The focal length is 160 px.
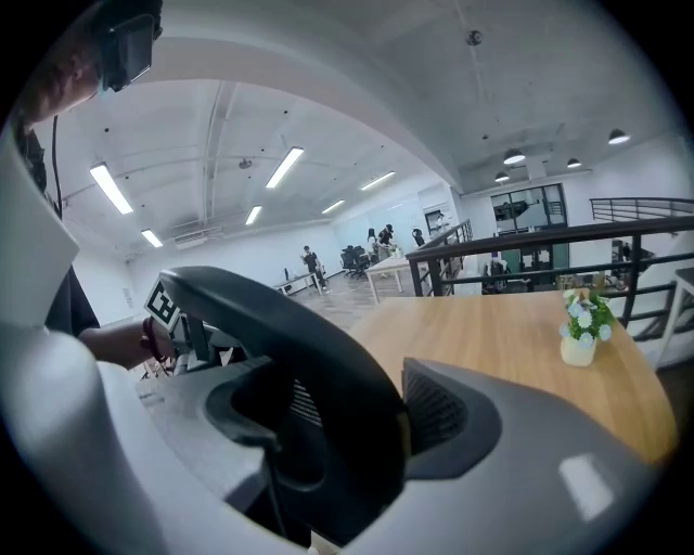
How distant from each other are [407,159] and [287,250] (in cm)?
537.0

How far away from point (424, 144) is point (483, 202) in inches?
245.59

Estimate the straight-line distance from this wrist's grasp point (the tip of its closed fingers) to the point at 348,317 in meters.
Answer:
3.020

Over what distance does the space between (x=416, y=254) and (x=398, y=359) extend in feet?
2.603

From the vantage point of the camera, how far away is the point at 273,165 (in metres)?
3.334

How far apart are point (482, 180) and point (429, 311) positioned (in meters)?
7.632

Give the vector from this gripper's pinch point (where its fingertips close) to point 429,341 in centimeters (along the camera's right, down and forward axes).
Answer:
(33.2, 20.8, 47.5)

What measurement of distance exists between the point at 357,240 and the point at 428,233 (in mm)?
2547

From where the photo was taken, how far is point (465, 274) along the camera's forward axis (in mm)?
2916

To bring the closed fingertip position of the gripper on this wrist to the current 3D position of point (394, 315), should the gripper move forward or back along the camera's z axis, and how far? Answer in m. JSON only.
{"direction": "forward", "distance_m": 0.780}

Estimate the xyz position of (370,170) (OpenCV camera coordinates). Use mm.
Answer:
(778, -3644, 5056)

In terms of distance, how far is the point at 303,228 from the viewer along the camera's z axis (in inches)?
248.61

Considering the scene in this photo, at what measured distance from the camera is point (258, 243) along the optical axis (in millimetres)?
5428

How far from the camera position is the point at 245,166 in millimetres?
1982

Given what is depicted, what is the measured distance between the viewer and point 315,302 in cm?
452.7

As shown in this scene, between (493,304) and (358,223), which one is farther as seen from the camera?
(358,223)

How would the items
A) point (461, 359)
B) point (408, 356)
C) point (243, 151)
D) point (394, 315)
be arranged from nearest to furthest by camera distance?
point (461, 359) → point (408, 356) → point (394, 315) → point (243, 151)

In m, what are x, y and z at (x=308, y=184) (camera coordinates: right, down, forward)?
(-1.286, -2.993, 4.877)

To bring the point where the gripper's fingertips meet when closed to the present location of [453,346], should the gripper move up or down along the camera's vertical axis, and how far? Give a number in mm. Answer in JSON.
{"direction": "down", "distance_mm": 204}

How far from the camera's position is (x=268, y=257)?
5.633 metres

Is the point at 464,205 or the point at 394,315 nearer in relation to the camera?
the point at 394,315

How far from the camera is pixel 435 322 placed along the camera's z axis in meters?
0.690

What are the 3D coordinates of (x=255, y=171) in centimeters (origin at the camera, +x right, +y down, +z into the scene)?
(-225.7, -255.1, 328.7)

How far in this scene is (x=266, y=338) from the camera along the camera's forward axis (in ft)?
0.277

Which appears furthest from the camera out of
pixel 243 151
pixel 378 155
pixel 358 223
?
pixel 358 223

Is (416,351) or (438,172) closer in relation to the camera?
(416,351)

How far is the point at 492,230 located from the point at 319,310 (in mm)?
7801
